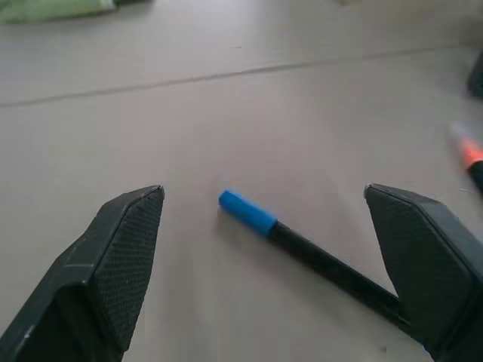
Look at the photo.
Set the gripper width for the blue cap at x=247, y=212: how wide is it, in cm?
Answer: 1.2 cm
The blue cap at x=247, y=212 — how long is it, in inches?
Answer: 1.4 in
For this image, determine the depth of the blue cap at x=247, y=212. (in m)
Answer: 0.161 m
